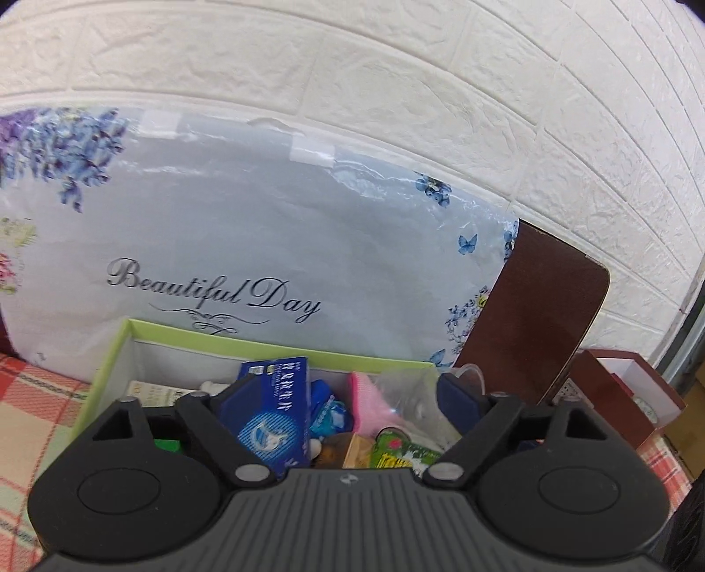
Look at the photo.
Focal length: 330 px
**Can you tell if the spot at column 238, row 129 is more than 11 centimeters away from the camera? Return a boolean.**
True

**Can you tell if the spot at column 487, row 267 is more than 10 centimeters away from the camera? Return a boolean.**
True

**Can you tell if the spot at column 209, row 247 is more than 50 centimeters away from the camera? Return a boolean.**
False

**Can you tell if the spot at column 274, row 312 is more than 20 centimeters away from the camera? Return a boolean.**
True

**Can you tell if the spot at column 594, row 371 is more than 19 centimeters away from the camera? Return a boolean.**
True

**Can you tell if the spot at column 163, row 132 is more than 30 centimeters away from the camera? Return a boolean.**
False

